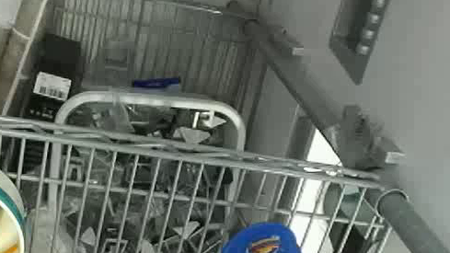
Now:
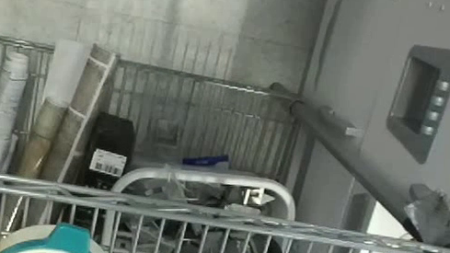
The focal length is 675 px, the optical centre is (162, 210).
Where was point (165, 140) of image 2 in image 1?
[114, 62]
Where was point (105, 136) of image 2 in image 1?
[49, 59]
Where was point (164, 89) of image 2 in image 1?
[115, 9]
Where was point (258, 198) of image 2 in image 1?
[208, 120]
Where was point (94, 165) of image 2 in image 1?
[38, 88]
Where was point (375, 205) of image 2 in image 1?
[314, 128]
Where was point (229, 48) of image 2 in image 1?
out of view
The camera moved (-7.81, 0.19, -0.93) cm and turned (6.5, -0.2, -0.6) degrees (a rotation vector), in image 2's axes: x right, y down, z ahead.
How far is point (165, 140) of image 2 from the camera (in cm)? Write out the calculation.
In image 1: (114, 62)
Lens distortion: small
With the camera's turn undone = (114, 62) rotated by (-6.5, 0.2, 0.6) degrees = (118, 140)
Disparity in x = 118 - 165 = -47 px
Pixels from centre = 118 - 162 = -44 px
Depth = (focal length * move right - pixels from centre * move ahead) / disparity = (675 * (-7.81) - (-44) * (-0.93)) / (-47) = (-5271.75 - 40.92) / (-47) = -5312.67 / (-47) = 113.0 cm
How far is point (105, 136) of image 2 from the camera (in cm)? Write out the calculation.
In image 1: (49, 59)
Lens distortion: small
With the camera's turn undone = (49, 59) rotated by (-6.5, 0.2, 0.6) degrees = (55, 137)
Disparity in x = 55 - 105 = -50 px
Pixels from centre = 55 - 162 = -107 px
Depth = (focal length * move right - pixels from centre * move ahead) / disparity = (675 * (-7.81) - (-107) * (-0.93)) / (-50) = (-5271.75 - 99.51) / (-50) = -5371.26 / (-50) = 107.4 cm
